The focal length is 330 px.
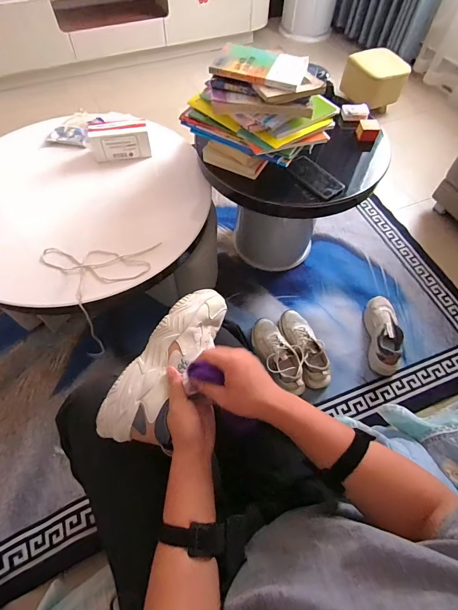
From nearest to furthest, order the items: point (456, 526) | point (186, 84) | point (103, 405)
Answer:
point (456, 526), point (103, 405), point (186, 84)

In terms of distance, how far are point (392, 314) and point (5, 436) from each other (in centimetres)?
134.2

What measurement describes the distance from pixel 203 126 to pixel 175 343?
0.632 m

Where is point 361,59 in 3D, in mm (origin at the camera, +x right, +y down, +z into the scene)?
(690, -1278, 1721)

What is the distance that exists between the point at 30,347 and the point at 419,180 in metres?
1.867

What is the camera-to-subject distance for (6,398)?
3.531ft

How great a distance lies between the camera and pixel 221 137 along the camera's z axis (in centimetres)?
86.6

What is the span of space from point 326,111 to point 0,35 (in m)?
1.964

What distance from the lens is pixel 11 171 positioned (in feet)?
3.295

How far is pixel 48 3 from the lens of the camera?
5.769 feet

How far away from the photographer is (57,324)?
1.193 meters

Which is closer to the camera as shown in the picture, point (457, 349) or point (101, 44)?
point (457, 349)

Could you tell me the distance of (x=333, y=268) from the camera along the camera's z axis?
140.6cm

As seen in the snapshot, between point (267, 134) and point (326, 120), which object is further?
point (326, 120)

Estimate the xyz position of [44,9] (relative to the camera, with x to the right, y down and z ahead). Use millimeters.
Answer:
(-990, -1585, 1778)

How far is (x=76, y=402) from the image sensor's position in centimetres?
57.5

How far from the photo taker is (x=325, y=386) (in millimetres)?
1082

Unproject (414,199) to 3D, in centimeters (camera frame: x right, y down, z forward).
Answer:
(92.6, -52.9, 165.8)

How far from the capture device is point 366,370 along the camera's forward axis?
3.819 ft

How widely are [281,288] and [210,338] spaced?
0.879 metres

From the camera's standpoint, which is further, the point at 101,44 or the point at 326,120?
the point at 101,44

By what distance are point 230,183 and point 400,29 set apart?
6.522 feet

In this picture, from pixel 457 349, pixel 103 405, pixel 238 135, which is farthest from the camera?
pixel 457 349
